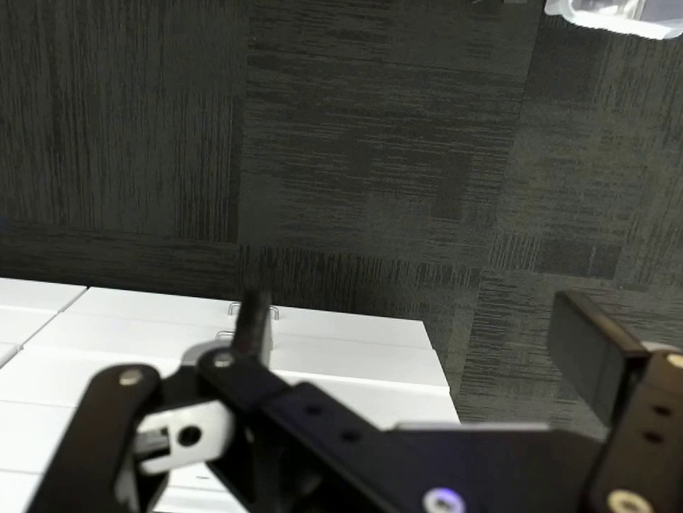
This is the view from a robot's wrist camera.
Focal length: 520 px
Q: Which one's nearer, the spot at (498,417) or the spot at (187,73)? Tell me briefly.
A: The spot at (187,73) is in front.
Q: Depth to the spot at (314,217), please. No need to be exact. Tell me briefly.
A: About 125 cm.
Q: Need depth of the spot at (92,292) from the camera. No need to be exact. Tell me briefly.
A: Approximately 119 cm.
Q: how far away is the spot at (336,301) from the camera in this shot
No need to be exact. Tell me briefly.
A: Around 133 cm.
